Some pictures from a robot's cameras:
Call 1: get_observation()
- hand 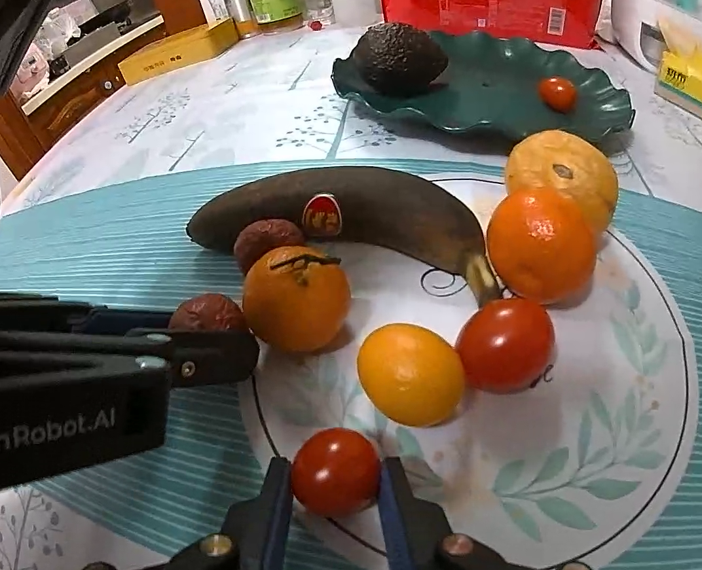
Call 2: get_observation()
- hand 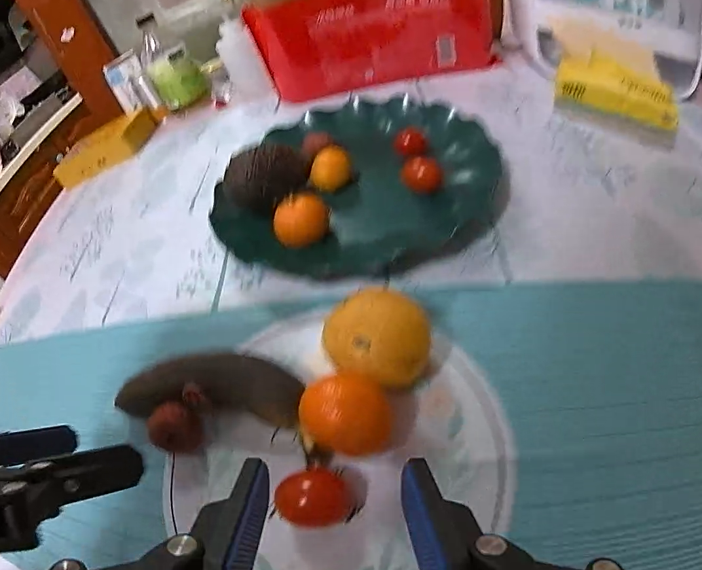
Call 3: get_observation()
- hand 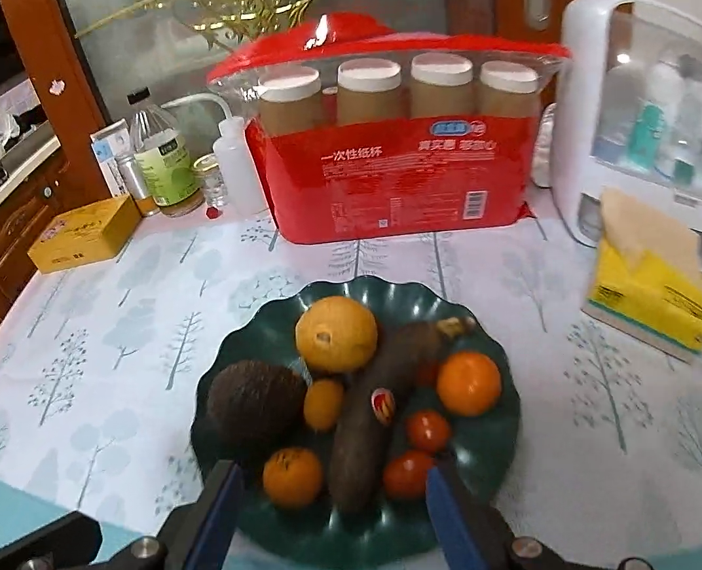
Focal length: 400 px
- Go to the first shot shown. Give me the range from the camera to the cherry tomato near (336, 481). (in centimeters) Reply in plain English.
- Depth: 10.0 cm.
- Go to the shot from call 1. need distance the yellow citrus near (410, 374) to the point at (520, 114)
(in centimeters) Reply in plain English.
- approx 23.5 cm
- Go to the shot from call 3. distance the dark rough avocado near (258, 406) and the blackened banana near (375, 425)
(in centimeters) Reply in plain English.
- It comes to 7.8 cm.
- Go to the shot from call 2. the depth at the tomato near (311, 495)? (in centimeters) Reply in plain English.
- Estimated at 16.1 cm.
